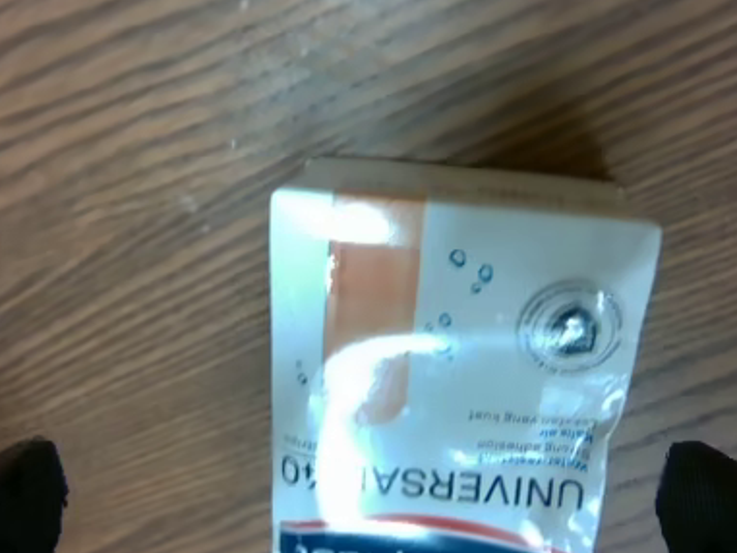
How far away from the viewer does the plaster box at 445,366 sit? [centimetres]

13.3

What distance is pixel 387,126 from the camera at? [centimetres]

15.8

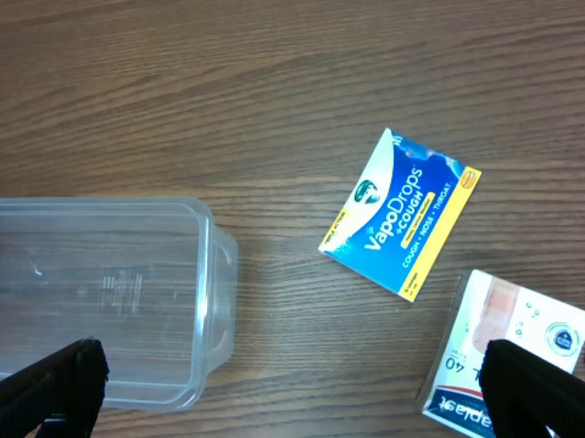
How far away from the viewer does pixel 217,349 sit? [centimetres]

31.2

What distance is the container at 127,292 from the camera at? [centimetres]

35.7

